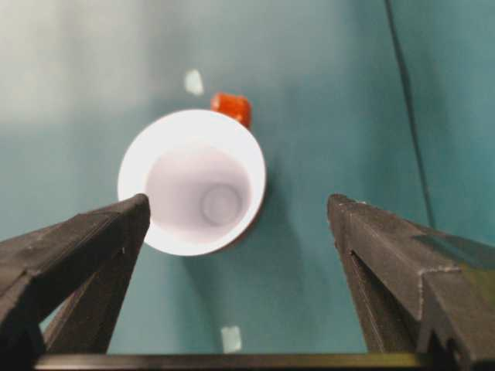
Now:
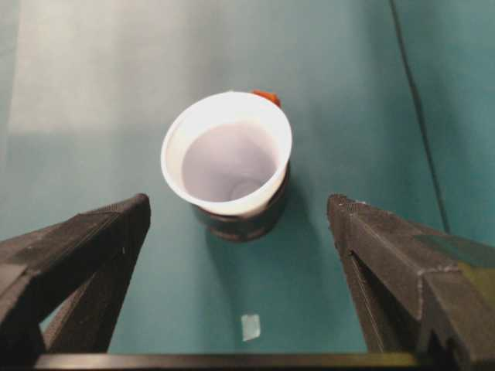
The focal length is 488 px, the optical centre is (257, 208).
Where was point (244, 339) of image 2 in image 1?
[226, 352]
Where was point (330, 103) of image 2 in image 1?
[306, 85]
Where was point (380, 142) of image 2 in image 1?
[361, 129]
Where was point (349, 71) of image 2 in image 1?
[327, 43]
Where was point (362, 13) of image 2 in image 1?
out of view
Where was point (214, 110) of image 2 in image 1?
[177, 129]
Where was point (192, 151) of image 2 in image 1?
[157, 172]
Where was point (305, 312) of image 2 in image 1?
[286, 321]
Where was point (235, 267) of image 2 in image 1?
[212, 278]
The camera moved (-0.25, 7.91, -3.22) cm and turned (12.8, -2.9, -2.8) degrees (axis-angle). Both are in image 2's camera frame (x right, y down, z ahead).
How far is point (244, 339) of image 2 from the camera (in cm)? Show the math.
Same point in image 1: (226, 352)
Lens distortion: small
Without the rotation = (226, 352) rotated by (-12.8, 2.9, 2.8) degrees = (238, 479)
Disparity in y = 479 − 339 = 140 px
Pixels from centre = 479 − 208 = 271 px
Depth = (focal length × move down − pixels from centre × move ahead) / disparity = (488 × 7.91 − 271 × (-3.22)) / 140 = (3860.08 − (-872.62)) / 140 = 4732.7 / 140 = 33.8 cm
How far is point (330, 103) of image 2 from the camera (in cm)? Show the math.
Same point in image 1: (306, 85)
Lens distortion: small
Without the rotation = (306, 85) rotated by (-12.8, 2.9, 2.8) degrees = (333, 199)
Disparity in y = 199 − 103 = 96 px
Pixels from centre = 199 − 208 = -9 px
Depth = (focal length × move down − pixels from centre × move ahead) / disparity = (488 × 7.91 − (-9) × (-3.22)) / 96 = (3860.08 − 28.98) / 96 = 3831.1 / 96 = 39.9 cm
